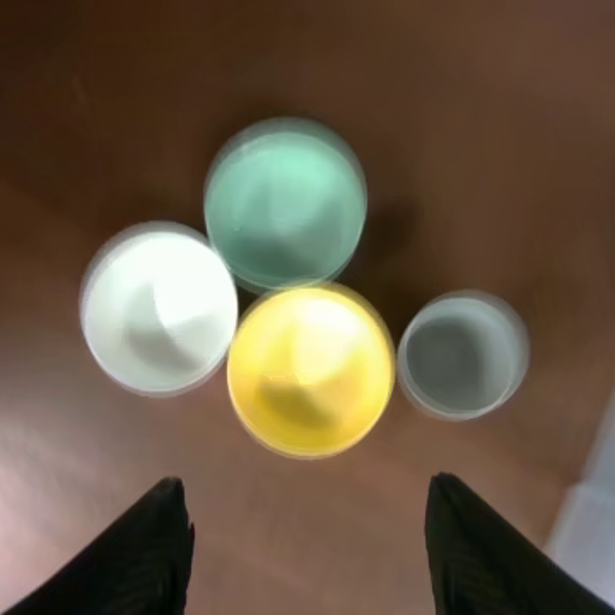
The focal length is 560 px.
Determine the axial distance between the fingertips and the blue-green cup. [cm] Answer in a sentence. It's 37.6 centimeters.
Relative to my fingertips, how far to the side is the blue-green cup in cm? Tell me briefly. Something like 2.5 centimeters to the left.
